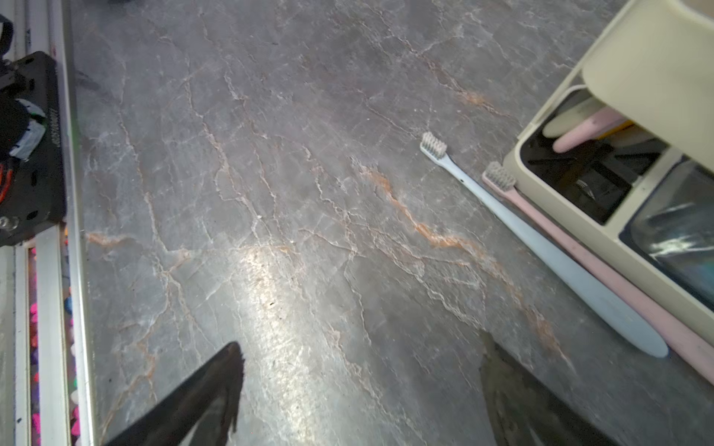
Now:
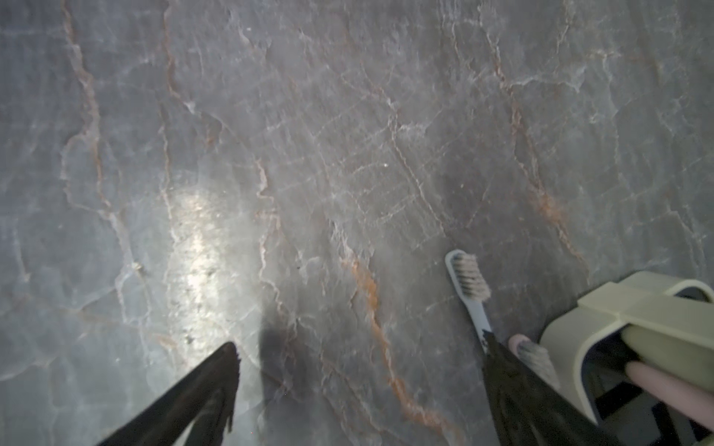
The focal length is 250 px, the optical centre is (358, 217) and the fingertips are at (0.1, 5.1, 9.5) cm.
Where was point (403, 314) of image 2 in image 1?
[408, 187]
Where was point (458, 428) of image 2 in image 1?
[472, 240]
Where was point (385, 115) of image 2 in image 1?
[359, 97]
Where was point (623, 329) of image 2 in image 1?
[541, 129]
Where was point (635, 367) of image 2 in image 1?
[556, 143]
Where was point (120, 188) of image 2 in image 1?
[243, 184]
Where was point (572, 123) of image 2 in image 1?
[467, 52]
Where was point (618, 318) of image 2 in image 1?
[533, 125]
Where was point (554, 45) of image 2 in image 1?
[438, 24]
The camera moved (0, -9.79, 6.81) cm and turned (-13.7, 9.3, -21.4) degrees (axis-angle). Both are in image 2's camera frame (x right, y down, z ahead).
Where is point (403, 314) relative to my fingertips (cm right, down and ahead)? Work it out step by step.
Same point in image 1: (408, 187)
Lens distortion: small
With the camera's turn undone = (408, 187) rotated by (13.7, -9.3, 21.4) degrees = (388, 140)
Disparity in y = 140 − 314 = -174 px
Pixels from centre = 140 − 217 = -77 px
Depth = (focal length × move down − pixels from centre × move ahead) / disparity = (250 × (-9.79) − (-77) × 6.81) / (-174) = (-2447.5 − (-524.37)) / (-174) = -1923.13 / (-174) = 11.1 cm
Right of the camera ≈ 2.0 cm
Down from the camera ≈ 4.0 cm
Offset = (right, down, depth) − fingertips = (2.0, 4.0, 11.1) − (0.1, 5.1, 9.5) = (1.9, -1.1, 1.6) cm
Would the fingertips close on that exact spot? no
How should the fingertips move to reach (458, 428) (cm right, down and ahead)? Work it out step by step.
Same point in image 1: (472, 240)
Lens distortion: small
With the camera's turn undone = (472, 240) rotated by (13.7, -9.3, 21.4) degrees = (422, 212)
Disparity in y = 212 − 428 = -216 px
Pixels from centre = 212 − 217 = -5 px
Depth = (focal length × move down − pixels from centre × move ahead) / disparity = (250 × (-9.79) − (-5) × 6.81) / (-216) = (-2447.5 − (-34.05)) / (-216) = -2413.45 / (-216) = 11.2 cm
Right of the camera ≈ 4.5 cm
Down from the camera ≈ 8.8 cm
Offset = (right, down, depth) − fingertips = (4.5, 8.8, 11.2) − (0.1, 5.1, 9.5) = (4.4, 3.7, 1.7) cm
Would the fingertips close on that exact spot? no
